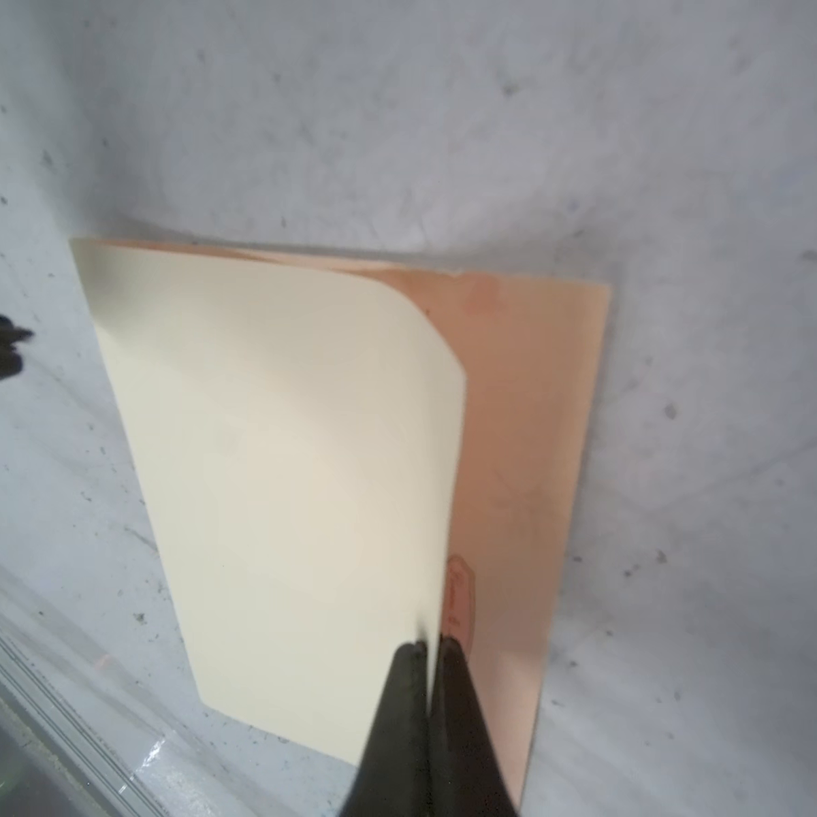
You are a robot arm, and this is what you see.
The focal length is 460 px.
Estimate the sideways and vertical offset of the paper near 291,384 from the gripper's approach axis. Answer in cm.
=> The in-plane displacement from the gripper axis to the paper near 291,384 amounts to 2.7 cm left and 5.2 cm up.
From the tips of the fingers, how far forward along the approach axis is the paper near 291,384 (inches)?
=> Projected onto the approach axis, the distance from the fingertips to the paper near 291,384 comes to 0.7 in.
